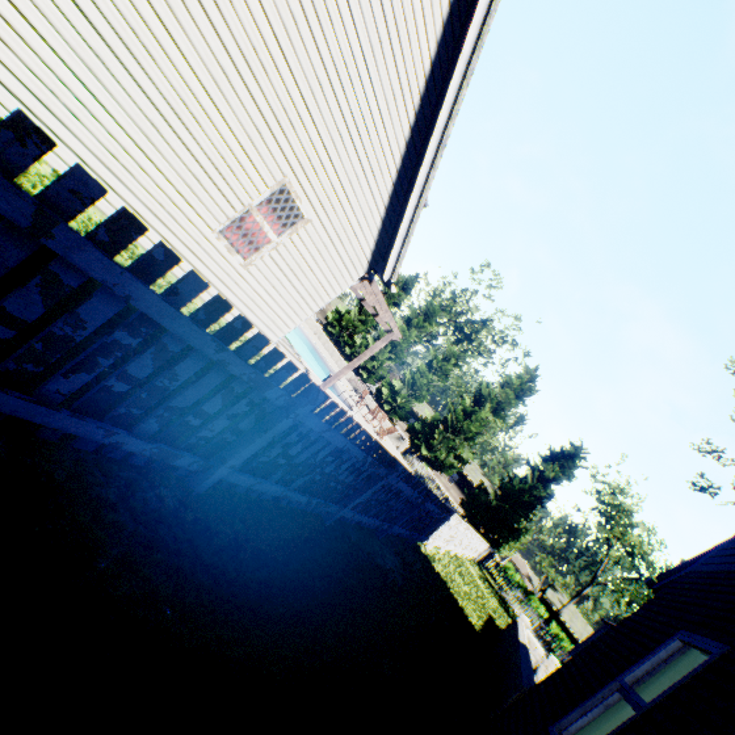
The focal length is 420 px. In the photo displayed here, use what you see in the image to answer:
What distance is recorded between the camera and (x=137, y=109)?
215 inches

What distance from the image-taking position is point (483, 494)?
1321 inches

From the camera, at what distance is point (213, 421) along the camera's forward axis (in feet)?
9.59

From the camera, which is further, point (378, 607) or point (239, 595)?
point (378, 607)

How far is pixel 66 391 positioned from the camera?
2121mm

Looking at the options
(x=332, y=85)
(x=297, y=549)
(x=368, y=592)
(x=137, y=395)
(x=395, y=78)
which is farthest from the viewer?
(x=395, y=78)

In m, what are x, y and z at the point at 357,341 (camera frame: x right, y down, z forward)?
(-0.96, -2.38, 40.38)

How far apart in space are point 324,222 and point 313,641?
23.1 ft

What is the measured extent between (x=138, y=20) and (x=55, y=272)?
16.3 ft

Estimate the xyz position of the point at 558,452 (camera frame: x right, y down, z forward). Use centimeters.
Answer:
(1511, 676, 3310)

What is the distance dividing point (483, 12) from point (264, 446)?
7301 millimetres

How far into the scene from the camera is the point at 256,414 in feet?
10.2

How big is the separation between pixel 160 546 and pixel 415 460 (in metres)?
33.6

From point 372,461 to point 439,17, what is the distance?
6846 mm

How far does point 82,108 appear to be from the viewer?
515cm

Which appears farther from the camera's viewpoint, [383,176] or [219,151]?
[383,176]

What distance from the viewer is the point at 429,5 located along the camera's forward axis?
651cm

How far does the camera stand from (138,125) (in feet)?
18.3

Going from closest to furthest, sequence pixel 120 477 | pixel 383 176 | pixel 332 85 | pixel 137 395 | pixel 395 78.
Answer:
1. pixel 137 395
2. pixel 120 477
3. pixel 332 85
4. pixel 395 78
5. pixel 383 176

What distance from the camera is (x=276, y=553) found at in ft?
12.1

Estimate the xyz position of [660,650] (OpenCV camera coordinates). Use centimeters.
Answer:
(275, 266, 387)

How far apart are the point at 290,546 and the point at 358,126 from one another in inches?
262

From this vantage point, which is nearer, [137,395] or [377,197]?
[137,395]
